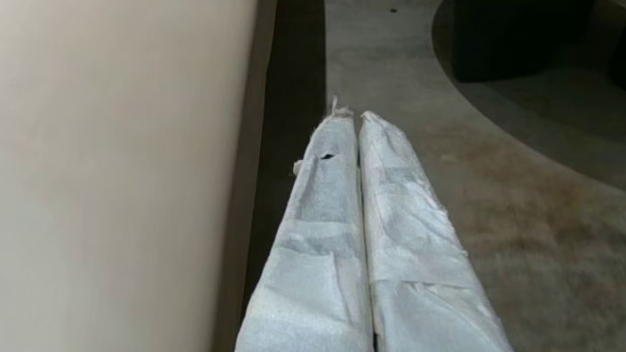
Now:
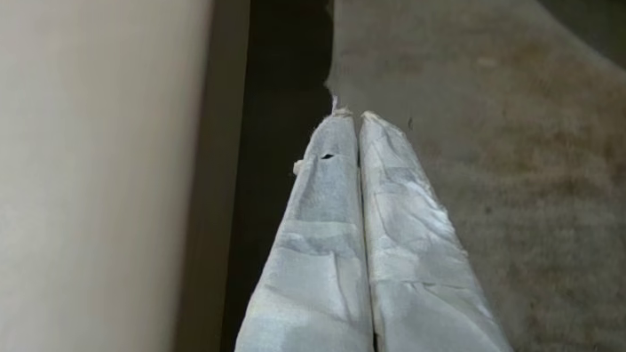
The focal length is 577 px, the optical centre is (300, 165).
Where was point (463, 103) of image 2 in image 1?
hidden
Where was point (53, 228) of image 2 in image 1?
[159, 135]
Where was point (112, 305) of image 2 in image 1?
[195, 169]
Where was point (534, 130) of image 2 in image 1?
[490, 204]
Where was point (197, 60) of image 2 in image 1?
[242, 70]
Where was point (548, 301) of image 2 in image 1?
[510, 328]
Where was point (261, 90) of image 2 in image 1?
[268, 176]
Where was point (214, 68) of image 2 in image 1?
[251, 82]
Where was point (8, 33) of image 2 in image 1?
[127, 51]
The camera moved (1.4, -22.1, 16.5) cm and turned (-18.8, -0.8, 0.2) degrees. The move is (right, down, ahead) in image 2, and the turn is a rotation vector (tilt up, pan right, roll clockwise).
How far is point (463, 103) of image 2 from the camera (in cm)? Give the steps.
In image 1: hidden, so can't triangulate
Depth by eye ≈ 87.8 cm
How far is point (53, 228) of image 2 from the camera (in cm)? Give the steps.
In image 1: (159, 135)
Lens distortion: small
Corrected for the turn = (159, 135) rotated by (18.8, 0.8, -0.2) degrees = (157, -65)
Parallax in y = -65 - 228 = -293 px
Pixels from centre = -65 - 165 = -230 px
Depth = (focal length × move down - pixels from centre × move ahead) / parallax = (577 × (-22.1) - (-230) × 16.5) / (-293) = (-12751.7 - (-3795)) / (-293) = -8956.7 / (-293) = 30.6 cm
